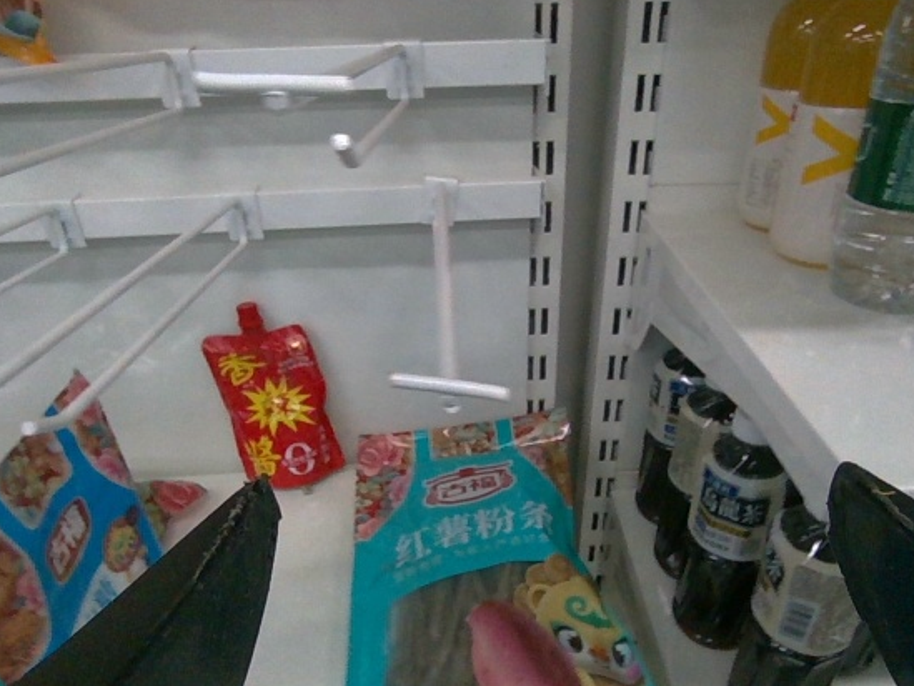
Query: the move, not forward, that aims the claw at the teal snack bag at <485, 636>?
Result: left by 0.7 cm and down by 29.5 cm
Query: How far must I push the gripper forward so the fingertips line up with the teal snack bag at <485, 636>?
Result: roughly 19.9 cm
